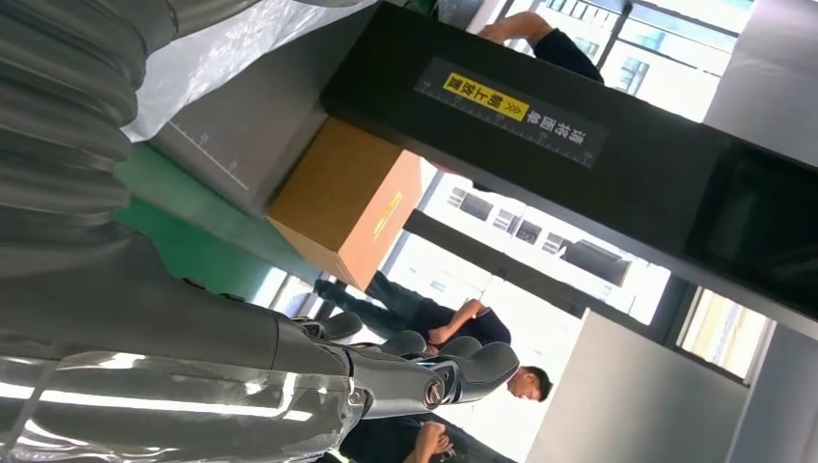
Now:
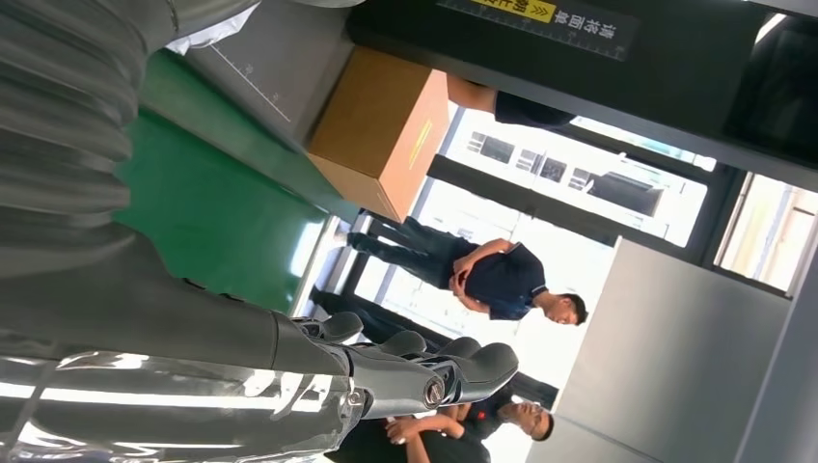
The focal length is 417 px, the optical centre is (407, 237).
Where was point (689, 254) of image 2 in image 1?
[652, 332]
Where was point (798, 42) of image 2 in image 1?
[754, 171]
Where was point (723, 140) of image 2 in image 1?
[683, 258]
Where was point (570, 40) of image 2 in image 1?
[540, 141]
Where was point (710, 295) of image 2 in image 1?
[672, 377]
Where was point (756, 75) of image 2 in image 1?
[715, 199]
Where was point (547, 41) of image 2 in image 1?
[518, 140]
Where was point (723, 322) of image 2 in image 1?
[684, 405]
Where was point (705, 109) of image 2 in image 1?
[667, 225]
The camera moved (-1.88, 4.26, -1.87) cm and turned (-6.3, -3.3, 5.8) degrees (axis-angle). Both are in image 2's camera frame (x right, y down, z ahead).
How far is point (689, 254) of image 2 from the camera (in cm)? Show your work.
In image 1: (652, 332)
Lens distortion: small
Without the rotation = (652, 332) rotated by (6.3, 3.3, -5.8) degrees = (688, 261)
Disparity in y = 261 - 254 = 7 px, too small to triangulate
Estimated depth ≈ 239.7 cm
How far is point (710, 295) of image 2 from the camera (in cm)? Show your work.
In image 1: (672, 377)
Lens distortion: small
Without the rotation = (672, 377) rotated by (6.3, 3.3, -5.8) degrees = (710, 303)
Disparity in y = 303 - 295 = 8 px, too small to triangulate
Estimated depth ≈ 222.8 cm
